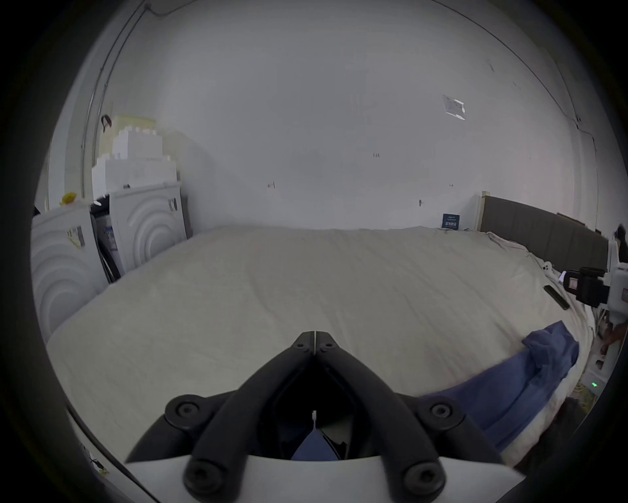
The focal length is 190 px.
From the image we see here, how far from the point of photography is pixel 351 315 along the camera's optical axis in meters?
0.36

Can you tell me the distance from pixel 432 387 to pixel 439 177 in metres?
1.30

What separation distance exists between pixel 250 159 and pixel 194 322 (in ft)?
3.25

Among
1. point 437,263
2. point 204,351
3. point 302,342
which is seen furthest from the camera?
point 437,263

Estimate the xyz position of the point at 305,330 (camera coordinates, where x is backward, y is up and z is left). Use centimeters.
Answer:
(-32.5, -14.4, 1.8)

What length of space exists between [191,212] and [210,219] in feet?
0.55

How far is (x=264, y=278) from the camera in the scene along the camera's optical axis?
497mm

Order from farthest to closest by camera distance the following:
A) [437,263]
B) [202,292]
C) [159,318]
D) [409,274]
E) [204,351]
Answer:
[437,263] > [409,274] > [202,292] > [159,318] > [204,351]

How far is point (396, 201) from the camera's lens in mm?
1097

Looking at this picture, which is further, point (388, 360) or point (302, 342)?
point (388, 360)

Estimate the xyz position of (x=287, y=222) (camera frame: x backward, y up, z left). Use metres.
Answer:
(-1.136, 0.184, 0.165)

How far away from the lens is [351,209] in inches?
43.88

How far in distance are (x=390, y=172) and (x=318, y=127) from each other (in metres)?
0.52

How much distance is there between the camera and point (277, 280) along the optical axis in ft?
1.59

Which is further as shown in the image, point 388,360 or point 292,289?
point 292,289

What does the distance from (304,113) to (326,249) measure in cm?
83.3

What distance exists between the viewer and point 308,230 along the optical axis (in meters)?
1.05

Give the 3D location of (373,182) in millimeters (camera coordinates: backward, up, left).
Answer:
(-1057, 428, -361)

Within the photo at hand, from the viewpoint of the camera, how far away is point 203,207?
108.7 cm

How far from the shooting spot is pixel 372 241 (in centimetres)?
82.6

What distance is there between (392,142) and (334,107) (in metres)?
0.41

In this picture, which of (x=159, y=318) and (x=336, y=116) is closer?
(x=159, y=318)

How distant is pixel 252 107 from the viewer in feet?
2.86
